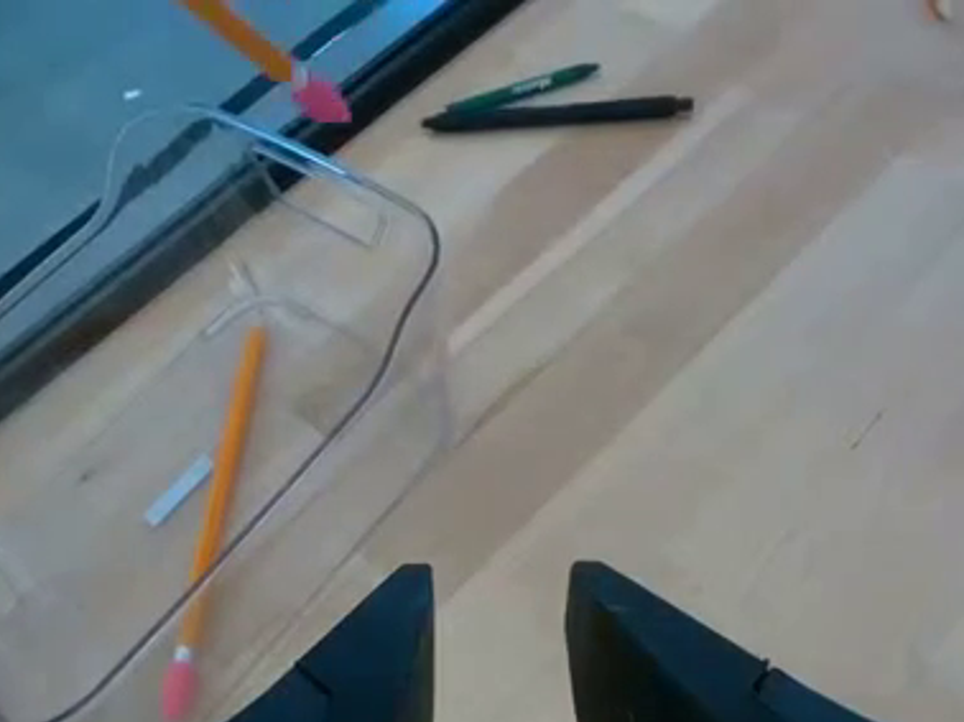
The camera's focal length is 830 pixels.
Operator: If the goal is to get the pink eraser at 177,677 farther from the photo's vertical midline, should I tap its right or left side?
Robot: right
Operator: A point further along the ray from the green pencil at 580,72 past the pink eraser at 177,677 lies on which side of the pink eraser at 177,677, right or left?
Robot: left
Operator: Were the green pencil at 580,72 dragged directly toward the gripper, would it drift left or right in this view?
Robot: left
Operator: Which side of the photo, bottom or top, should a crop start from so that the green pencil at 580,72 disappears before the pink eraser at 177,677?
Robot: top
